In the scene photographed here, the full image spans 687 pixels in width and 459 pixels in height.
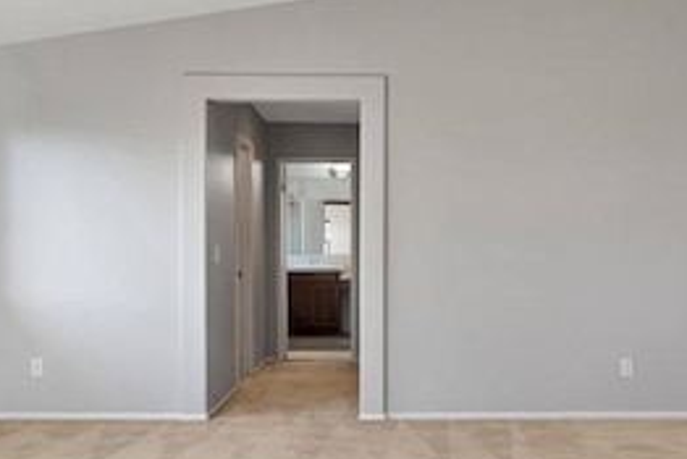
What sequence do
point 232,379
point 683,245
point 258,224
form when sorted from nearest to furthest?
point 683,245 < point 232,379 < point 258,224

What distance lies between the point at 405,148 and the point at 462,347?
137 centimetres

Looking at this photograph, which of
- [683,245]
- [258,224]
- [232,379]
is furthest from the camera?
[258,224]

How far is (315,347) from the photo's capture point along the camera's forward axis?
28.2ft

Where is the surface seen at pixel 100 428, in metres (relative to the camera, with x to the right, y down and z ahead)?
(-1.47, 1.24, 4.70)

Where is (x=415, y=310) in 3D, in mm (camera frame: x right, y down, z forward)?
(494, 544, 4900)

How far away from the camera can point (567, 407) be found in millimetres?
4789

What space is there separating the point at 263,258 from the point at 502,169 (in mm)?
3418

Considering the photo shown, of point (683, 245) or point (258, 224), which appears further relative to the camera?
point (258, 224)

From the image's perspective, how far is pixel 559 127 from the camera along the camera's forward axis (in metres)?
4.88

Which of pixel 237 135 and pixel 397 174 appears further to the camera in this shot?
pixel 237 135

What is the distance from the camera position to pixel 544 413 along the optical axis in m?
4.79

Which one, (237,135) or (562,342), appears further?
(237,135)

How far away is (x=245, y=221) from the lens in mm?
6647

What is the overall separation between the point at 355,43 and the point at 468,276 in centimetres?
170

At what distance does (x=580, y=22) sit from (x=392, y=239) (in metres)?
1.90

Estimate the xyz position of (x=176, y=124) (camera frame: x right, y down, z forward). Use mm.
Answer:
(-1061, -673, 5003)

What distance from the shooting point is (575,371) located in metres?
4.81

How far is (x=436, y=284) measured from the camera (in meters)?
4.89

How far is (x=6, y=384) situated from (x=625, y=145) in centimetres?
435

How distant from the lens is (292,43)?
4994 mm

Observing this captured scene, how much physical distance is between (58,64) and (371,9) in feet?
6.75

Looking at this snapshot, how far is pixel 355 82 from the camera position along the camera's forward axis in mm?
4936
